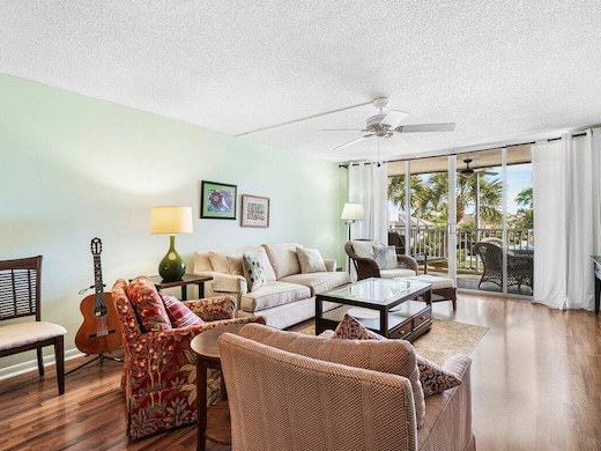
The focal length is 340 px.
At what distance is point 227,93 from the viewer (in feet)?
10.1

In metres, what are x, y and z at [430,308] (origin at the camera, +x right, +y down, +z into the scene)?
(1.35, 0.86, 3.56)

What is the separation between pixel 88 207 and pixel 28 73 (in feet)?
3.68

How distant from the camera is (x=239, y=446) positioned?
3.93 feet

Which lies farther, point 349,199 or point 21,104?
point 349,199

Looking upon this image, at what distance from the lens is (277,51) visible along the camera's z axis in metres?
2.36

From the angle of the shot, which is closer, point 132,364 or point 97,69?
point 132,364

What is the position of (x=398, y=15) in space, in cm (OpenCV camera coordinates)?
(56, -119, 197)

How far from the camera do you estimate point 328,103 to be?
3.33 meters

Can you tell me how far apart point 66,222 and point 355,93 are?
2.77m

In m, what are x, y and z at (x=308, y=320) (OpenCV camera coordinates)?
(0.09, 1.12, 4.00)

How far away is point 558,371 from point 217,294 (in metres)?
2.98

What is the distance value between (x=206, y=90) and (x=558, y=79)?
9.62 ft

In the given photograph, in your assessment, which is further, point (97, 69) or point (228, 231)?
point (228, 231)

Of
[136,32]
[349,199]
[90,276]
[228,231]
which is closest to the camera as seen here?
[136,32]

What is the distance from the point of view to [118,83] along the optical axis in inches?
113

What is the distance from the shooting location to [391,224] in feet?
20.7

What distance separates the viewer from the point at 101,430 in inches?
74.7

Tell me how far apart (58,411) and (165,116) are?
2824mm

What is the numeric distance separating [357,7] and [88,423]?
2801 millimetres

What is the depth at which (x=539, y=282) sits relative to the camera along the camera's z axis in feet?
15.2

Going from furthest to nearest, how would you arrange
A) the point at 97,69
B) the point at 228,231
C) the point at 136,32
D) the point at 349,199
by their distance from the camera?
the point at 349,199
the point at 228,231
the point at 97,69
the point at 136,32

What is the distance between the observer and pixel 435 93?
3113 millimetres
